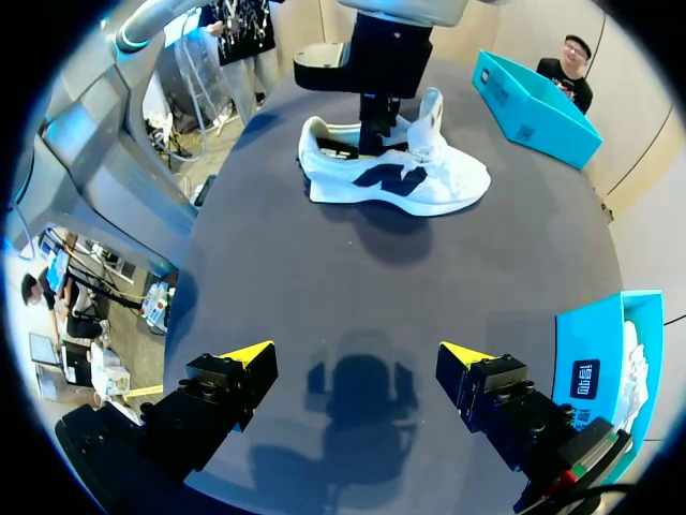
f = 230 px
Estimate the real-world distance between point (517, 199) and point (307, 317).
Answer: ~0.41 metres
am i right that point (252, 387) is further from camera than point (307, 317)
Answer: No
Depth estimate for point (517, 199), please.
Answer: ~0.33 metres
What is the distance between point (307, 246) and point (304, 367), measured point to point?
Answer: ~0.17 metres
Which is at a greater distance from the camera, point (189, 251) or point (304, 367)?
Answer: Point (189, 251)
